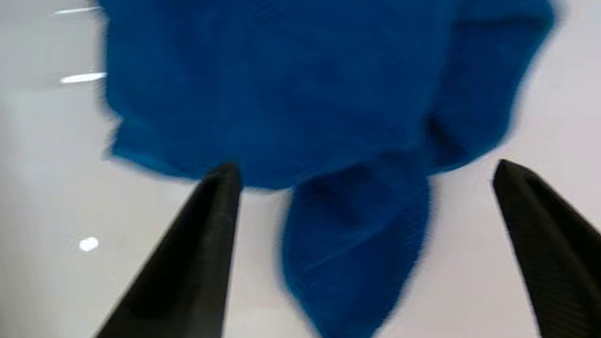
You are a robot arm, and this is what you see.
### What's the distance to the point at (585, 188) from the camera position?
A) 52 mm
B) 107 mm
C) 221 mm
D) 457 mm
C

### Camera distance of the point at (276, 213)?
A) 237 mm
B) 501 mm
A

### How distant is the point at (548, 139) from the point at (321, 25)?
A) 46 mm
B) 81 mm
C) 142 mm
C

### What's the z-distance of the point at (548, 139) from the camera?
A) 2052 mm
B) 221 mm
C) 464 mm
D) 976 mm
B

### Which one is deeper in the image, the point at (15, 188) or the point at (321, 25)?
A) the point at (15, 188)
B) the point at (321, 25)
A

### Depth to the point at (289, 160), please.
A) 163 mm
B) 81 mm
A

